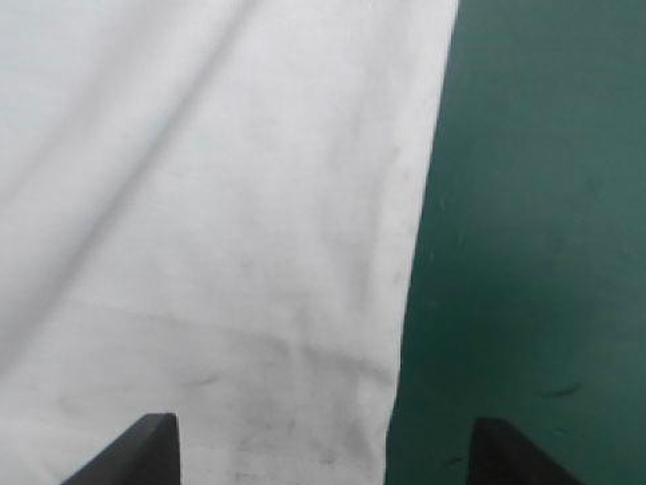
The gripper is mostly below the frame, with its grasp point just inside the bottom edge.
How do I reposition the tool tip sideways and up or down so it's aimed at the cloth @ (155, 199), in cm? Left: 4.0 centimeters, then up: 3.8 centimeters.
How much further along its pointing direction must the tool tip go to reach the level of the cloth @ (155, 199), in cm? 5.1 centimeters.
